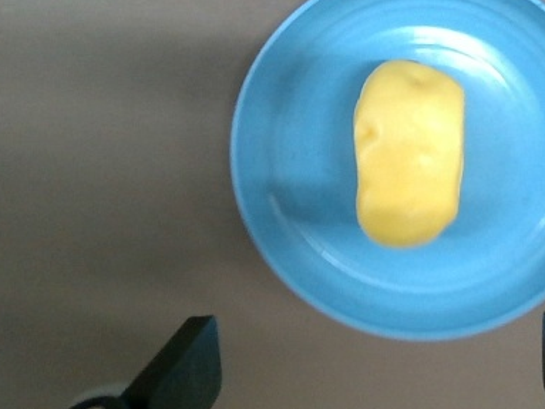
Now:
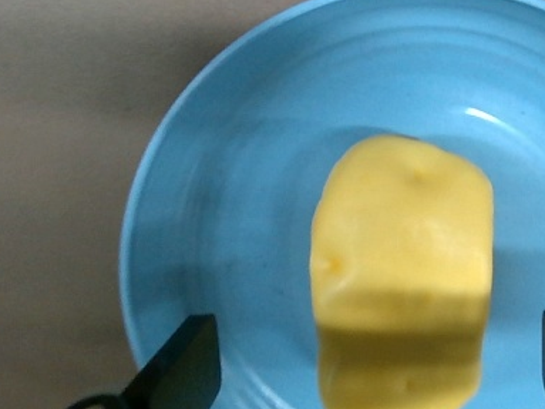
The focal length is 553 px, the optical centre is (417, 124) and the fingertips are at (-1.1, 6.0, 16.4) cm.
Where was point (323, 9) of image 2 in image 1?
out of view
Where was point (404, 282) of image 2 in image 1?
[411, 142]
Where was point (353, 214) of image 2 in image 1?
[380, 102]
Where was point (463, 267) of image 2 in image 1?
[445, 134]
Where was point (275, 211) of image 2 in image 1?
[325, 117]
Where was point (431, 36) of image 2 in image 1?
[427, 0]
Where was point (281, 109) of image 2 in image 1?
[329, 48]
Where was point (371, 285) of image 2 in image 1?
[391, 144]
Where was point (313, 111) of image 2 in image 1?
[350, 50]
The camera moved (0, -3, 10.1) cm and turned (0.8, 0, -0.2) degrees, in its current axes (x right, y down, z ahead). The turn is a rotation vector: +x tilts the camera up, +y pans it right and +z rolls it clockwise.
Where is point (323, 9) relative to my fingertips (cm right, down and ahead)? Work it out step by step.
Match in image 1: out of view, so can't triangulate
Depth ≈ 16.5 cm
Right of the camera = (x - centre x) × depth / focal length = (323 - 417) × 16.5 / 553 = -2.8 cm
Down from the camera = (y - centre y) × depth / focal length = (9 - 124) × 16.5 / 553 = -3.4 cm
From the fingertips = (right, down, depth) - fingertips = (-2.8, -3.4, 16.5) - (-1.1, 6.0, 16.4) = (-1.7, -9.4, 0.1) cm
Between the fingers? no
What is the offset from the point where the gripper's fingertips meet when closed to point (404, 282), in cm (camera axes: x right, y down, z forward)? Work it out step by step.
Match in image 1: (411, 142)
Lens distortion: small
Corrected for the turn = (411, 142) rotated by (-0.8, 0, 0.2) degrees = (411, 150)
Parallax in y = 150 - 282 = -132 px
Pixels from centre = 150 - 124 = 26 px
Depth = (focal length × move down - pixels from centre × move ahead) / parallax = (553 × (-3) - 26 × 10.1) / (-132) = (-1659 - 262.6) / (-132) = -1921.6 / (-132) = 14.6 cm
Right of the camera = (x - centre x) × depth / focal length = (404 - 417) × 14.6 / 553 = -0.3 cm
Down from the camera = (y - centre y) × depth / focal length = (282 - 124) × 14.6 / 553 = 4.2 cm
From the fingertips = (right, down, depth) - fingertips = (-0.3, 4.2, 14.6) - (-1.1, 6.0, 16.4) = (0.8, -1.8, -1.8) cm
Between the fingers? no
